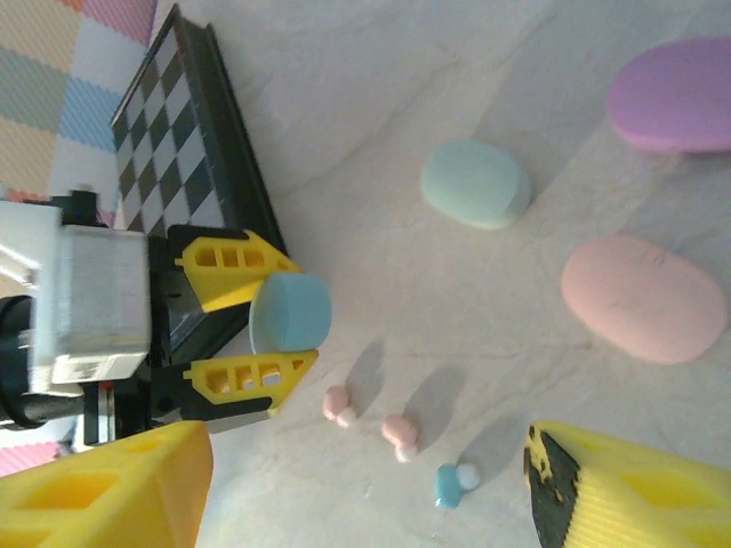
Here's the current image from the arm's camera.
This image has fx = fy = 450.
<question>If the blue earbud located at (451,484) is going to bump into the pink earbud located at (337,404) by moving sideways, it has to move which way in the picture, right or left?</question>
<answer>left</answer>
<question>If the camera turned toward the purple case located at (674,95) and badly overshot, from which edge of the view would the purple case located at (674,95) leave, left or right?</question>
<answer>left</answer>
